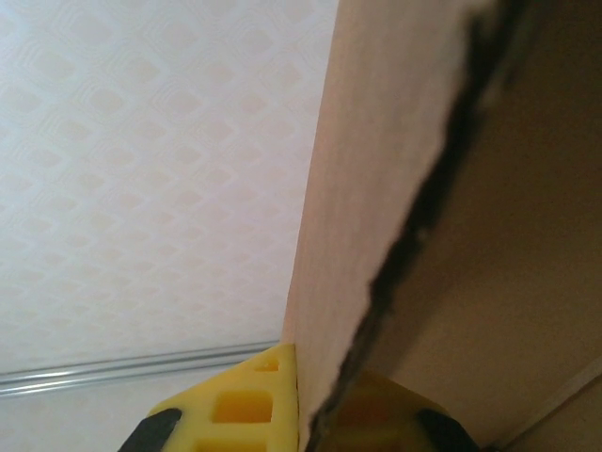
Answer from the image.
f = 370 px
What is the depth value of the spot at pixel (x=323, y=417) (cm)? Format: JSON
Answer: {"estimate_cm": 6.0}
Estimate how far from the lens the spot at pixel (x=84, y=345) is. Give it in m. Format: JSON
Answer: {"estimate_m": 0.651}
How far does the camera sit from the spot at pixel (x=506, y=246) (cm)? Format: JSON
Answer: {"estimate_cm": 14.3}
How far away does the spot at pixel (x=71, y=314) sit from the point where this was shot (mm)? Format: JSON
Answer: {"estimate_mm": 576}
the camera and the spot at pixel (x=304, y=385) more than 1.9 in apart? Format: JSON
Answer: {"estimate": true}
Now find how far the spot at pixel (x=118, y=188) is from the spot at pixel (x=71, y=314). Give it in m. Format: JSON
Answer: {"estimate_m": 0.276}
